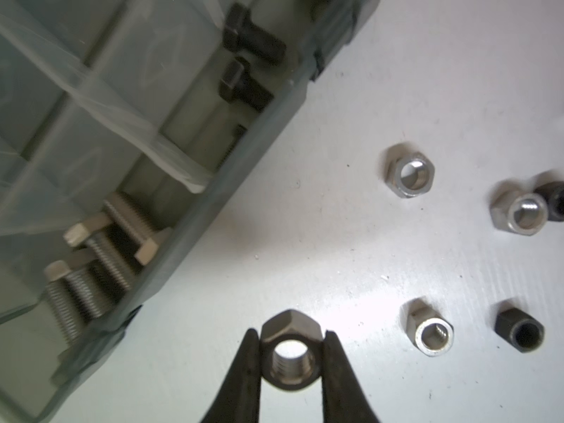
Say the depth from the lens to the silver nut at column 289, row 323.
~9 cm
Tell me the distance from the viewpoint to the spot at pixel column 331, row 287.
~16 cm
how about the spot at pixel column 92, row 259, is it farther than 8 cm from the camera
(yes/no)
yes
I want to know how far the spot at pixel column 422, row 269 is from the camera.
~15 cm
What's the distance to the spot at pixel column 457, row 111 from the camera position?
~14 cm
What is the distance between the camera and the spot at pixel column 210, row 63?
~15 cm
